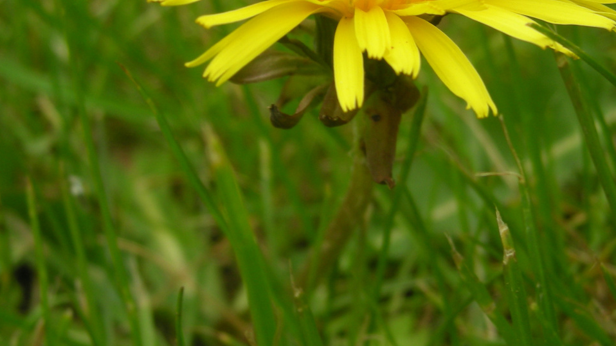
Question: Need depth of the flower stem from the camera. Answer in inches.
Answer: 3.1 inches.

